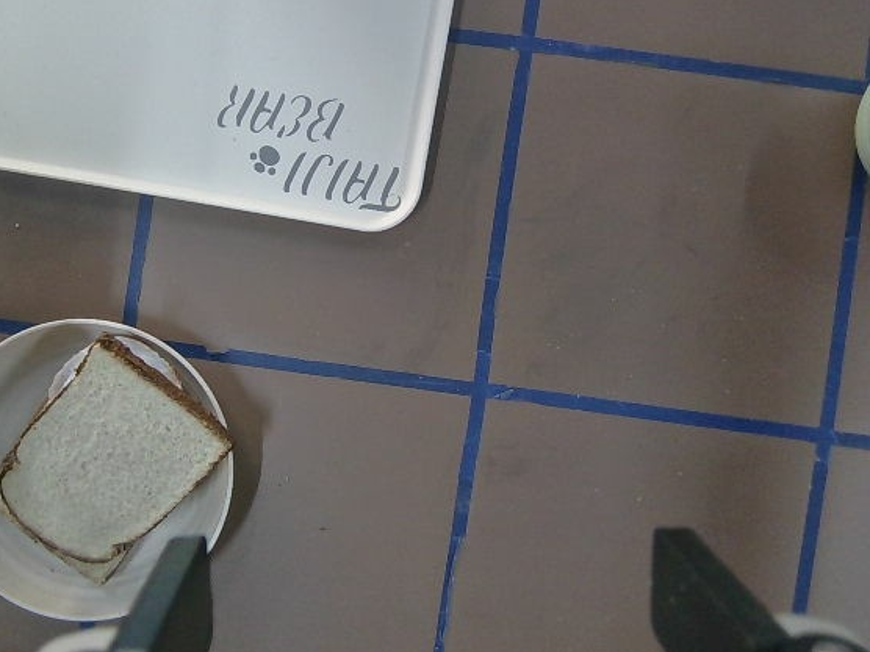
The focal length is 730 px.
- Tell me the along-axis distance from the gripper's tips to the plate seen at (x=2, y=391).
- Estimated 33.0 cm.
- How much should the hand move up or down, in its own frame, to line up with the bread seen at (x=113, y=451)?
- Shift 8.0 cm down.
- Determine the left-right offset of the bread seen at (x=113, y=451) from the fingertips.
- 17.7 cm to the left, more or less.
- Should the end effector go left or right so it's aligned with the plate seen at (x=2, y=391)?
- The plate seen at (x=2, y=391)? left.
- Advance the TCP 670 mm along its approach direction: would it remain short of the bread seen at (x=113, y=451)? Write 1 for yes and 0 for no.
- 0
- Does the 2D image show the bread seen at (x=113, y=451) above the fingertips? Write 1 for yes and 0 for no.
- 1.
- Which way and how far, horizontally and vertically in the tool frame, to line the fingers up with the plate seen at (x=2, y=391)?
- It's 26.5 cm to the left and 5.1 cm down.
